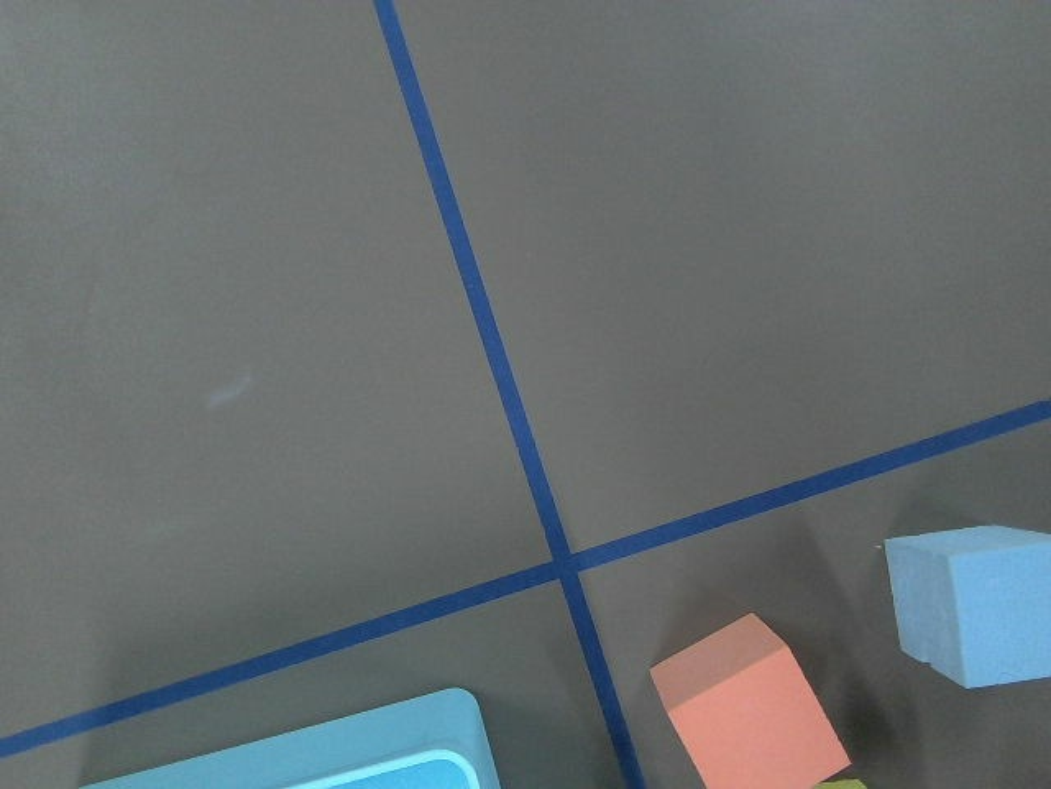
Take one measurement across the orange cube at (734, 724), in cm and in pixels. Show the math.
Real size ≈ 6.0 cm
Opposite edges: (687, 751), (808, 684)
Size in pixels = √((808 − 687)² + (751 − 684)²) = 138 px
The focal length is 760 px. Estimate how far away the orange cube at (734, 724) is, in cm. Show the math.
Distance = focal length × real size / size in pixels = 760 × 6.0 / 138 = 33.0 cm
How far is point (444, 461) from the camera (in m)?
0.396
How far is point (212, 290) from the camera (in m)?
0.397
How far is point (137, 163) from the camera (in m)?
0.398
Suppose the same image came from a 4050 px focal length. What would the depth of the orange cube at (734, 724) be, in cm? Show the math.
Distance = focal length × real size / size in pixels = 4050 × 6.0 / 138 = 176.1 cm
